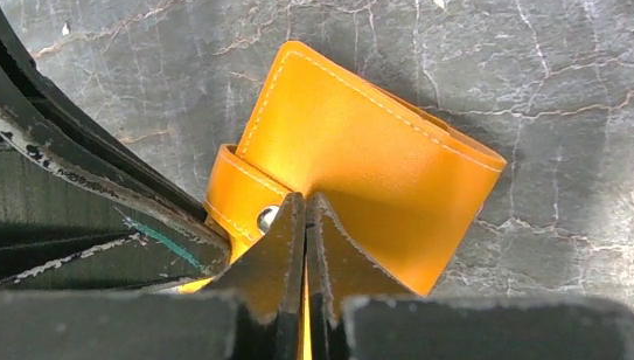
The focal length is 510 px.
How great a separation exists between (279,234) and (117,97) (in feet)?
0.443

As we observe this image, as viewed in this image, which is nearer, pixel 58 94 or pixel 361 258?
pixel 361 258

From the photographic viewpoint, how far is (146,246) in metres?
0.150

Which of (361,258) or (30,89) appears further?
(30,89)

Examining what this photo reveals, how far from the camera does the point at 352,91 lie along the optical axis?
5.49 inches

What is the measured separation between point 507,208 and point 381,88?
5.1 centimetres

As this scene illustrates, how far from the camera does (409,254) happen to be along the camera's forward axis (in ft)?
0.463

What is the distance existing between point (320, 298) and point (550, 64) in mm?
97

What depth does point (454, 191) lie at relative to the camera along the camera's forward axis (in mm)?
133

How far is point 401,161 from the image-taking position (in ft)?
0.448

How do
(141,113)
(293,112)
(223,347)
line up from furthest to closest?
(141,113) > (293,112) > (223,347)

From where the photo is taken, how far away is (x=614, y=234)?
0.433ft

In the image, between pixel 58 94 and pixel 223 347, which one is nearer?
pixel 223 347

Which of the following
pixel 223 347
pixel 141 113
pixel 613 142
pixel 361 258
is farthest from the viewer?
pixel 141 113

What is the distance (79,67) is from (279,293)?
185 millimetres

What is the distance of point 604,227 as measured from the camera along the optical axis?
13.3 cm

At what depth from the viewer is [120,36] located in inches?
8.11

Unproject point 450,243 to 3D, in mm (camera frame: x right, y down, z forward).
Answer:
(36, 17, 138)

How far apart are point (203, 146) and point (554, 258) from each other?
0.125 meters

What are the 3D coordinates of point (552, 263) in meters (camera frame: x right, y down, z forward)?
(0.064, 0.023, 0.140)

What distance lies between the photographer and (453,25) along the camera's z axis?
144 millimetres

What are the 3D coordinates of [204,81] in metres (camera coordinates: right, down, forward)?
(-0.042, -0.037, 0.188)

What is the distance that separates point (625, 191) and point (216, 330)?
128 mm
